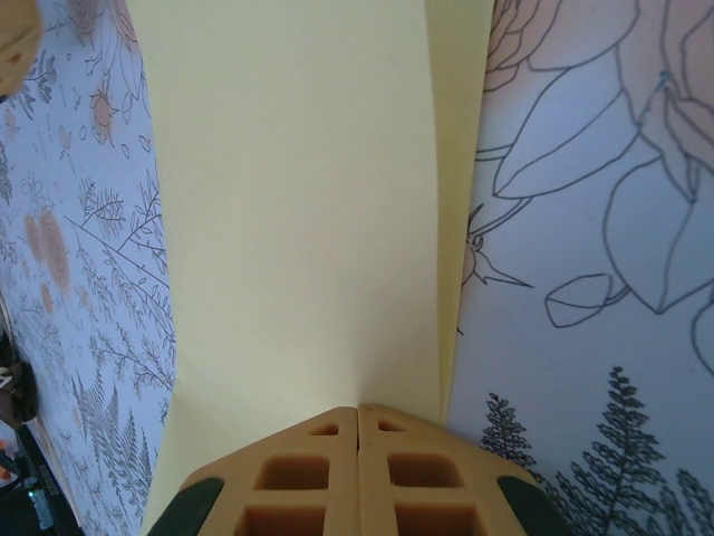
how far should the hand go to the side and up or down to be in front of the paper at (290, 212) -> 1.5cm to the left, 4.1cm up
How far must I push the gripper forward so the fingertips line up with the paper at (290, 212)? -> about 1.9cm
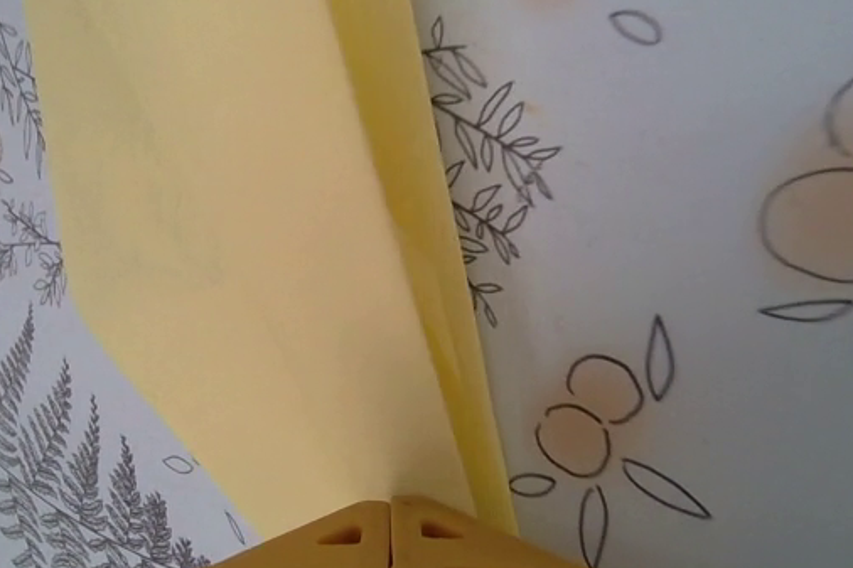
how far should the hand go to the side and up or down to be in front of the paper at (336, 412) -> 0.9cm to the left, 1.0cm up
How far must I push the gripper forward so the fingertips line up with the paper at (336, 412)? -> about 1.5cm
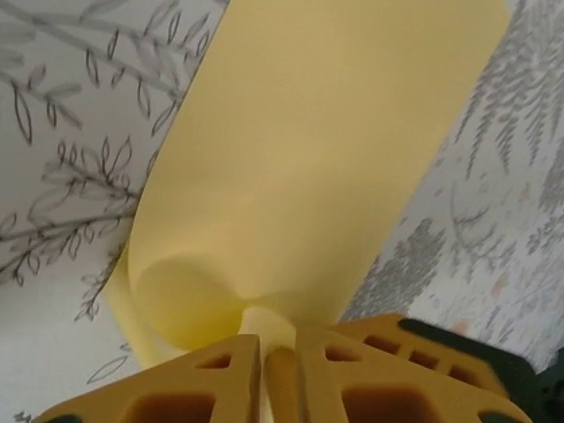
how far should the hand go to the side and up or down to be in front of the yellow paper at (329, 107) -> 1.3cm to the right, 2.7cm up
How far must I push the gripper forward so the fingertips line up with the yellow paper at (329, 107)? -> about 5.6cm
